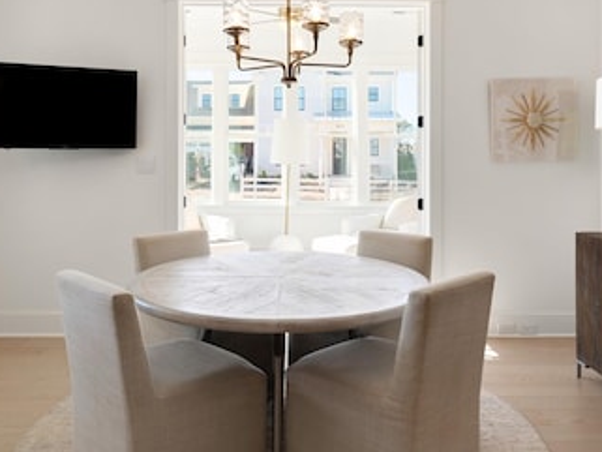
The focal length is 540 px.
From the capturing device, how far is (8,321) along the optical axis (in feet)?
12.4

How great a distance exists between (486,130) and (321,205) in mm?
2565

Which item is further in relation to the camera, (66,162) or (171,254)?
(66,162)

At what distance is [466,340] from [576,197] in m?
2.48

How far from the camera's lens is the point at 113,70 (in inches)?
139

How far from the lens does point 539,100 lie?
11.9ft

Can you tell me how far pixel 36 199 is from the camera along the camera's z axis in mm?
3693

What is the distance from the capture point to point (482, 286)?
1.73 metres

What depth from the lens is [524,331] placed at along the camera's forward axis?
381 cm

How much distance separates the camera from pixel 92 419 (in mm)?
1814

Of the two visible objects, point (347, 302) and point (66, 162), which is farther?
point (66, 162)

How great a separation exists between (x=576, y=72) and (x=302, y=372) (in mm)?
2960

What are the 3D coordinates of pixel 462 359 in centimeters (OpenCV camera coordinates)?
(51, 41, 176)

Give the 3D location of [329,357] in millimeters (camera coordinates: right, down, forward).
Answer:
(102, 461, 2021)

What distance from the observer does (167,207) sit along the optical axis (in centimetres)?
371

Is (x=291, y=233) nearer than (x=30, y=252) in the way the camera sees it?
No

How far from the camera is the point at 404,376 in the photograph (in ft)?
5.44

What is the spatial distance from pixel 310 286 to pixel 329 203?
12.9ft

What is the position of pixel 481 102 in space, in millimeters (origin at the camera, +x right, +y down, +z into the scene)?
(1239, -862, 3657)

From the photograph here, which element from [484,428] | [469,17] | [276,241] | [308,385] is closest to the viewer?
[308,385]

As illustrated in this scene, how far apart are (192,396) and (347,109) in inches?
186

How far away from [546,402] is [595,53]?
7.67 ft

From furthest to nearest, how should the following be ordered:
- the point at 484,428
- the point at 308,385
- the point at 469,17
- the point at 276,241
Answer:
the point at 276,241
the point at 469,17
the point at 484,428
the point at 308,385
